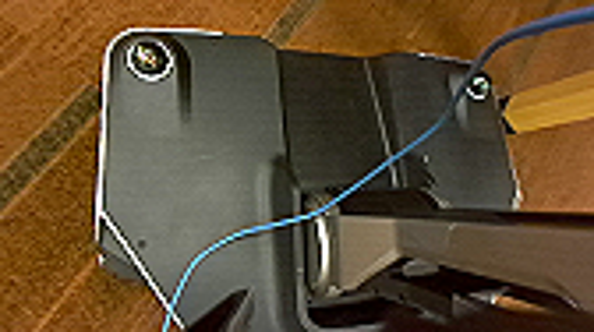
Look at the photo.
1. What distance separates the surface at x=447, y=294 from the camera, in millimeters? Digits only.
232
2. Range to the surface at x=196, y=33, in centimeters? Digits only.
44.2
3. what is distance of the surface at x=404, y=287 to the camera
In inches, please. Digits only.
10.5
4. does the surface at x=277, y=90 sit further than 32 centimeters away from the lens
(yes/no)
Yes
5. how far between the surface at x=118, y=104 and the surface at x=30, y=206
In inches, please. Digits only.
14.6
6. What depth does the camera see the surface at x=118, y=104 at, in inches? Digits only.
15.4
